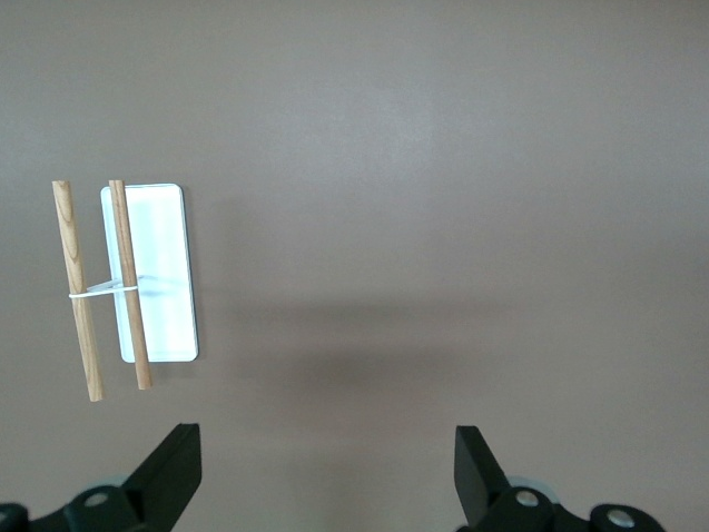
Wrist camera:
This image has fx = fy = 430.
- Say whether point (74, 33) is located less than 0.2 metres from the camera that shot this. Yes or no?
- no
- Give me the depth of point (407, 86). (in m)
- 0.538 metres
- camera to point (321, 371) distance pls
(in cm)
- 59.7 centimetres
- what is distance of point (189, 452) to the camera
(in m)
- 0.141 metres
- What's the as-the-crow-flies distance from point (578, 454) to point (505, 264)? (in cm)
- 29.3 centimetres
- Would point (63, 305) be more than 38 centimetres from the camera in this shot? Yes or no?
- yes
